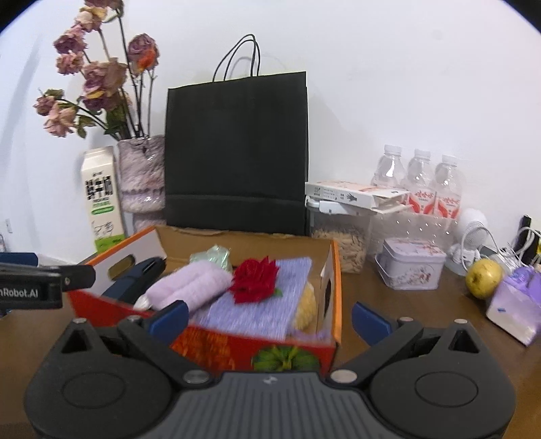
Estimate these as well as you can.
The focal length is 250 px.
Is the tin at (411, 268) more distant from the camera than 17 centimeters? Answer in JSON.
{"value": true}

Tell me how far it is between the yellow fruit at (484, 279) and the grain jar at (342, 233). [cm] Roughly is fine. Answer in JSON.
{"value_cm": 26}

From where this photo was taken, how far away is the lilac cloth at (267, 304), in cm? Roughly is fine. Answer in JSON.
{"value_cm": 25}

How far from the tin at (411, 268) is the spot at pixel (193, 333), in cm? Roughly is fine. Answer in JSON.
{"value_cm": 33}

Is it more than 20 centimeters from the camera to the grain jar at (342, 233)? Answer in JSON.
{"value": true}

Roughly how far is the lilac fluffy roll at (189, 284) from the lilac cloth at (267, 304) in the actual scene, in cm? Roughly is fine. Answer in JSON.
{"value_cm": 9}

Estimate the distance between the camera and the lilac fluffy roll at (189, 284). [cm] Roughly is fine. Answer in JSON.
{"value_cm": 26}

